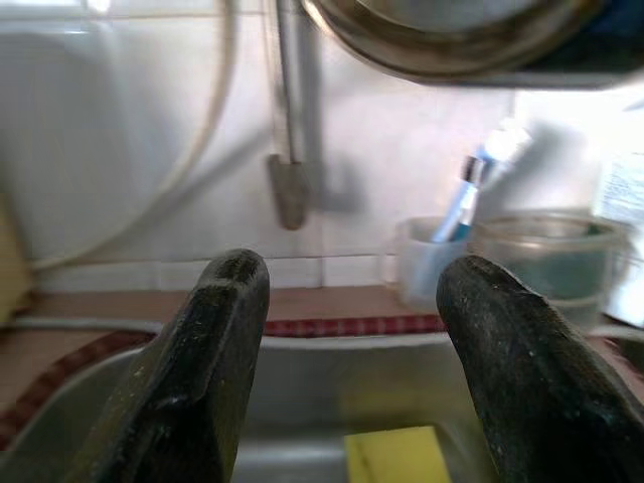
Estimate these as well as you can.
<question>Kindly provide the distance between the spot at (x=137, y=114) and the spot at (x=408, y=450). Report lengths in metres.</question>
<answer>approx. 0.423 metres</answer>
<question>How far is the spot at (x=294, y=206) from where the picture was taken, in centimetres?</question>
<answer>approx. 35.2 centimetres</answer>
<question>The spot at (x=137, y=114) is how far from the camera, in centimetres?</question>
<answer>approx. 38.2 centimetres</answer>
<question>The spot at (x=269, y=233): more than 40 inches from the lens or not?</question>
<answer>no</answer>
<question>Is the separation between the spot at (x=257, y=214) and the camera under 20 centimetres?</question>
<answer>no</answer>
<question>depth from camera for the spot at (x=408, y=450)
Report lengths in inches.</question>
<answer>approx. 15.8 inches</answer>
